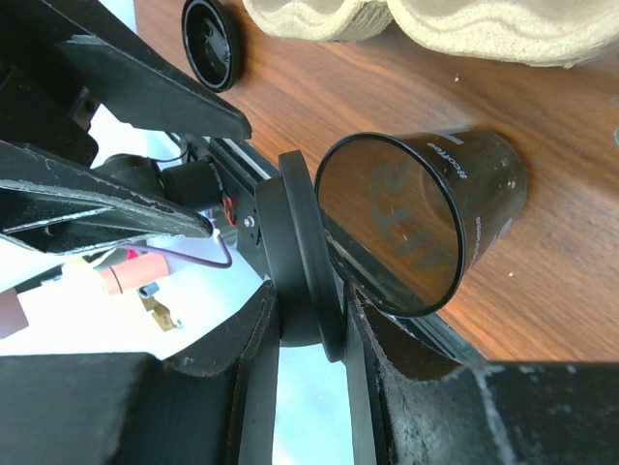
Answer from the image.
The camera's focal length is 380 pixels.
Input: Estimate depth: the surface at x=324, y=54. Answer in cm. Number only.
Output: 28.8
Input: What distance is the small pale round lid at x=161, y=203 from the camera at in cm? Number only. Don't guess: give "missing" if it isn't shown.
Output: missing
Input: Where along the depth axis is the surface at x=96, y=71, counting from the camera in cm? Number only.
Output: 15.4
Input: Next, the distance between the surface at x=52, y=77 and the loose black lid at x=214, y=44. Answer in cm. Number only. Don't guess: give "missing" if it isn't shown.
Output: 26.3
